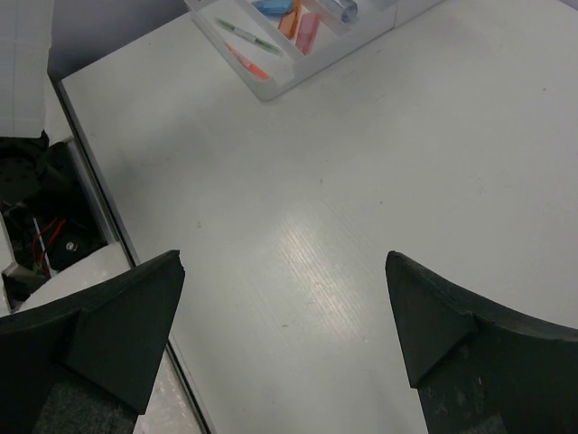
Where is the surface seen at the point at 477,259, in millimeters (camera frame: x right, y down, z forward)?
(191, 48, 374)

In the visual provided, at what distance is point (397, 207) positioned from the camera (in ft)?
1.348

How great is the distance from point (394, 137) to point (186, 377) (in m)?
0.368

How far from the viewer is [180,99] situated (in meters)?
0.532

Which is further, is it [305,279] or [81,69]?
[81,69]

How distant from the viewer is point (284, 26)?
0.557 meters

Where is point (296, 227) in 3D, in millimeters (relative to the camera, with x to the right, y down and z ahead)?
(0, 15, 417)

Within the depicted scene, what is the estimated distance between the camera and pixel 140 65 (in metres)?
0.579

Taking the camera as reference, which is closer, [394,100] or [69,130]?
[394,100]

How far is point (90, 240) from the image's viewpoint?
1.433 ft

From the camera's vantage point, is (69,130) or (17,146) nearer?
(17,146)

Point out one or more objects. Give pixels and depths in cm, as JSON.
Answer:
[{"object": "green pen", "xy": [248, 38], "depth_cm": 56.3}, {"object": "tray", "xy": [272, 89], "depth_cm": 49.4}]

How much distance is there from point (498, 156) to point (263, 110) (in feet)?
1.014

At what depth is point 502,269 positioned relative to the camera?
0.366m

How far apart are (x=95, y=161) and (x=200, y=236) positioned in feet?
0.702

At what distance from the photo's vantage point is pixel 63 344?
2.94 inches

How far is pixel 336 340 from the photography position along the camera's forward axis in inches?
14.11

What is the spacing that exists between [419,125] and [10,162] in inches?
18.40
